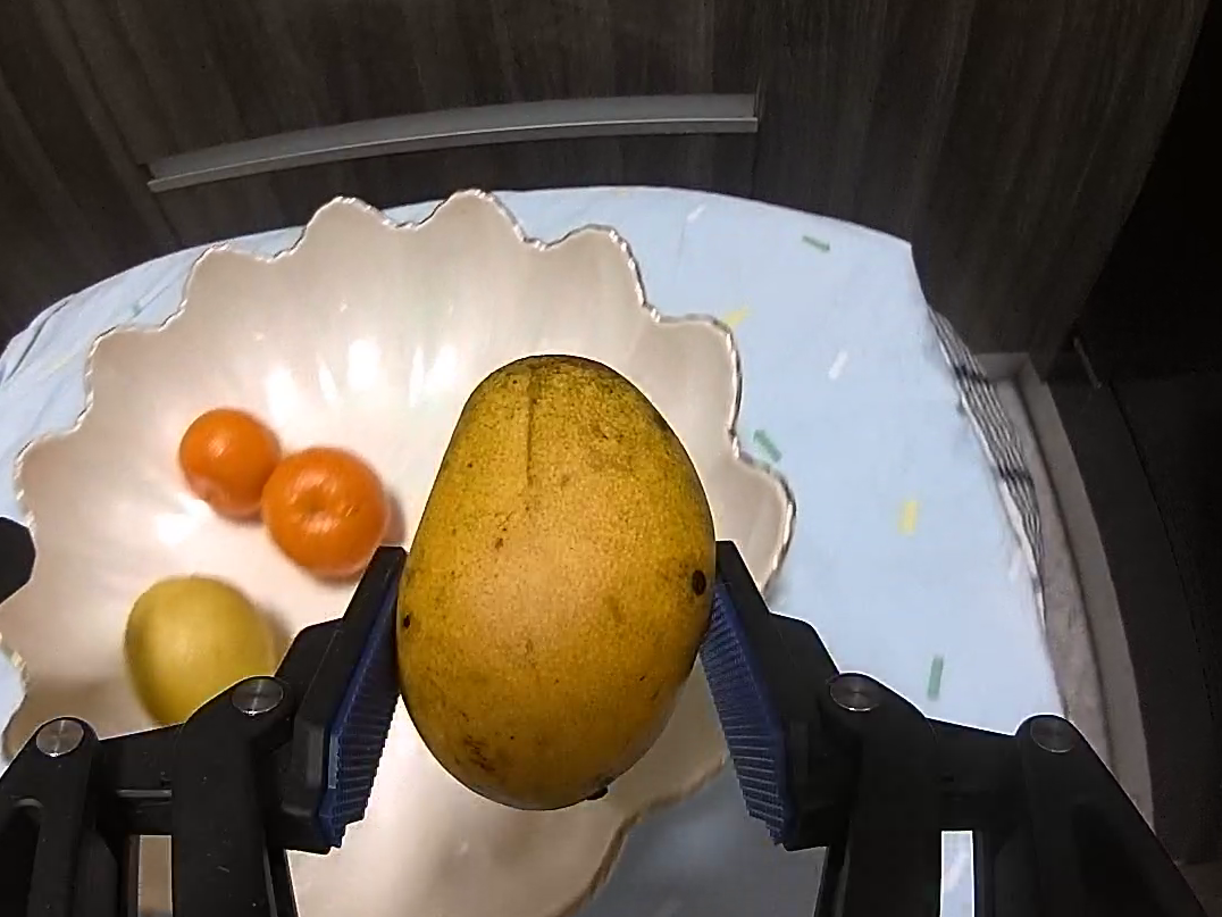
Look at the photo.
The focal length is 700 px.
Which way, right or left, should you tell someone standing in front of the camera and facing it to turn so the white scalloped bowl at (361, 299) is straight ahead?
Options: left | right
right
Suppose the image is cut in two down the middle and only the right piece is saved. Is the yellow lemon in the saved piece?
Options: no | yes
no
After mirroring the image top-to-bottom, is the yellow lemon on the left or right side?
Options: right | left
left
